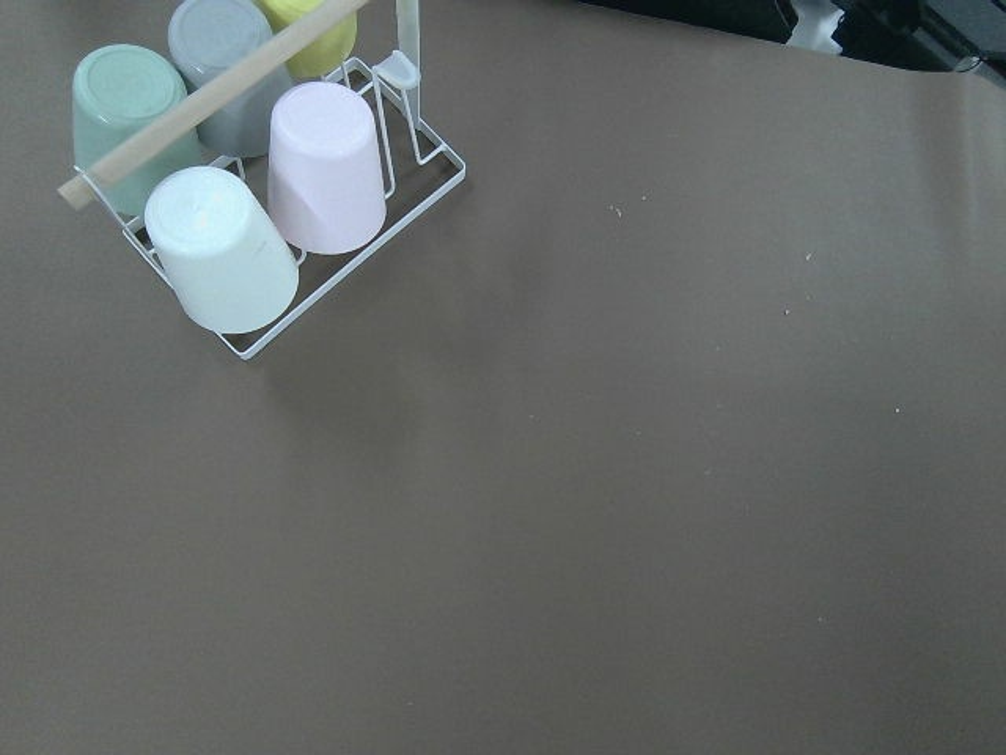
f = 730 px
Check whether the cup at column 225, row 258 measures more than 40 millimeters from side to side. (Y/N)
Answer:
Y
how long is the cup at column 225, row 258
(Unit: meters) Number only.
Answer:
0.101
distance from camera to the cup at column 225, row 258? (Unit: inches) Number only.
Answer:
15.6
